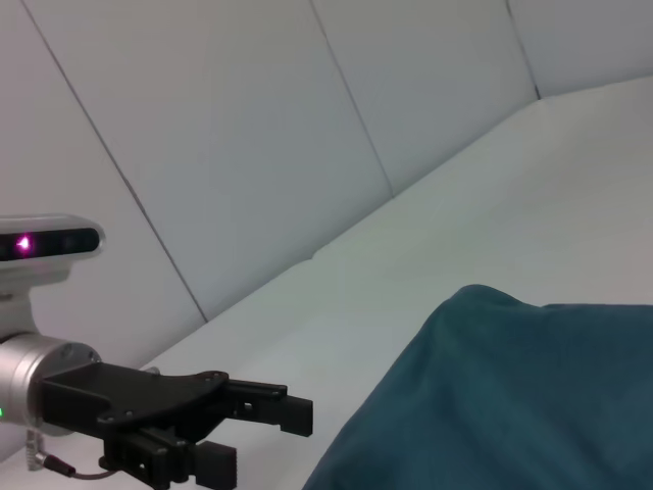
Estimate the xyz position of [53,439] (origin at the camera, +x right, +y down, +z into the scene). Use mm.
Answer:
(-331, 227, 742)

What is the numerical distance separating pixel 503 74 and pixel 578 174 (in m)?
0.466

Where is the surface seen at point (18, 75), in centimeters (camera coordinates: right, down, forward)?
(-38.5, -21.3, 76.7)

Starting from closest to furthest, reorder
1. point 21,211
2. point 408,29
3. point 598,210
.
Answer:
point 598,210
point 21,211
point 408,29

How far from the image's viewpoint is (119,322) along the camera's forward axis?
84.9 cm

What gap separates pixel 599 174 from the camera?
73.0cm

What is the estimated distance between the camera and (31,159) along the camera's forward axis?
782mm

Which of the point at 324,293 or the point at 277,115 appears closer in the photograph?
the point at 324,293

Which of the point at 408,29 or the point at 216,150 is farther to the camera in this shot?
the point at 408,29

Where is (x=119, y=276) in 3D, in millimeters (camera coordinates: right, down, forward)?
(-289, 38, 846)

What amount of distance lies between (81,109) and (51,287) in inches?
9.15

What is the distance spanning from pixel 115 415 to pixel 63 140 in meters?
0.575

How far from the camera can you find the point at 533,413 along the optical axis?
15.85 inches

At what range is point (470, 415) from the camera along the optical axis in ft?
1.399

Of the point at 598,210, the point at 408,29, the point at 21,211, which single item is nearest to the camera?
the point at 598,210

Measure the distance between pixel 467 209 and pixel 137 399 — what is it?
577 millimetres

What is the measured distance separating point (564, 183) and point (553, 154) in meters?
0.128

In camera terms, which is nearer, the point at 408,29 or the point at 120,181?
the point at 120,181

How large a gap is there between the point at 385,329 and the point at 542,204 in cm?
25.6

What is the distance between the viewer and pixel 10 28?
29.77 inches

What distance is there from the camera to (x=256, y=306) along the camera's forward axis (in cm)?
85.5

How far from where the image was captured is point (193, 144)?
887 millimetres

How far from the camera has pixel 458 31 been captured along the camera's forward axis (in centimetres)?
110.3
